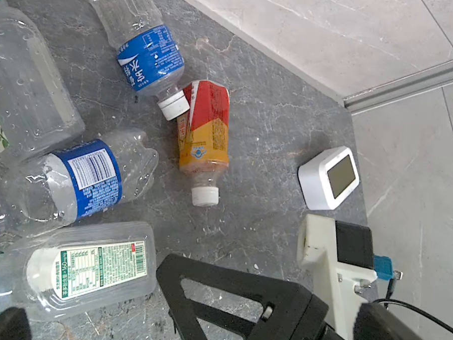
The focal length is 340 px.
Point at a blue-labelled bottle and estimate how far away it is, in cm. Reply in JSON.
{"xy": [65, 184], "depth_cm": 25.6}
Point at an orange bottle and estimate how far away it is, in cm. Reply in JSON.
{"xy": [202, 124], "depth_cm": 38.0}
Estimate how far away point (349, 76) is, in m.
0.750
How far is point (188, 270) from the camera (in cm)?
19.0
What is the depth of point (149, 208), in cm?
36.6
